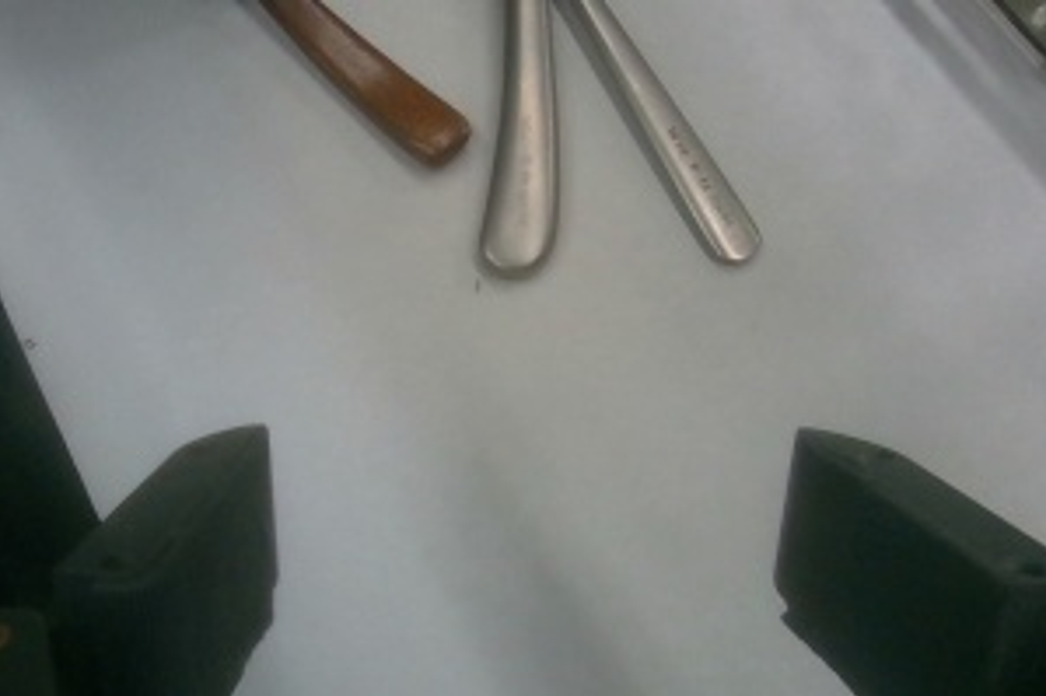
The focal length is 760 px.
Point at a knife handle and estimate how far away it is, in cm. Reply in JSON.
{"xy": [516, 236], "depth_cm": 18.3}
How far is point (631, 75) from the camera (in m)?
0.198
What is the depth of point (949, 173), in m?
0.193
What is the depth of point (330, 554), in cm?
16.9
